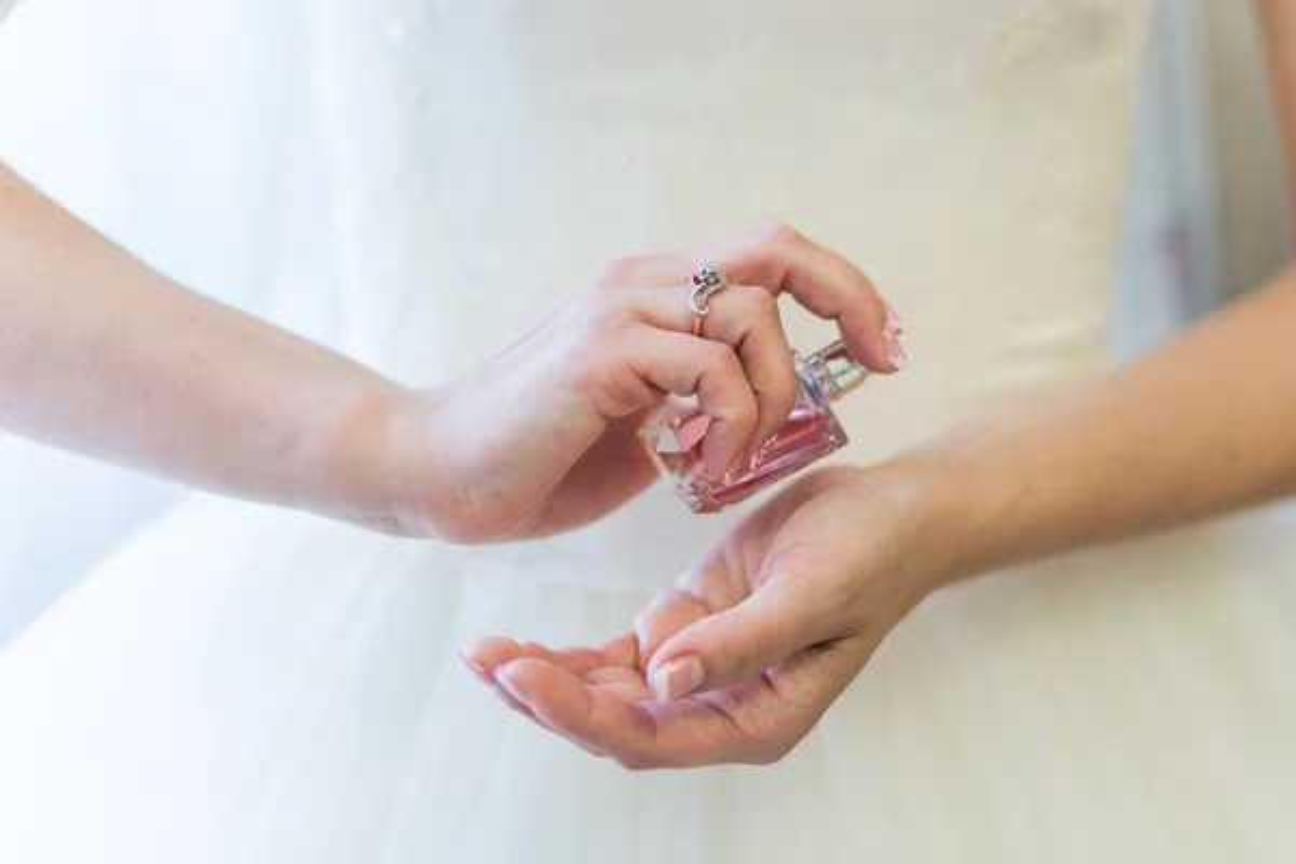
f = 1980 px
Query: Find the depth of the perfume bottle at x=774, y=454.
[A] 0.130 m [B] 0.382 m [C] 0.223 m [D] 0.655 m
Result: D
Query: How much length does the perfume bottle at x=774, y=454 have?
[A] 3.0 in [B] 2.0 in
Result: A
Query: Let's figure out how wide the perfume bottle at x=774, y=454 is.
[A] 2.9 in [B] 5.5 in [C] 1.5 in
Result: C
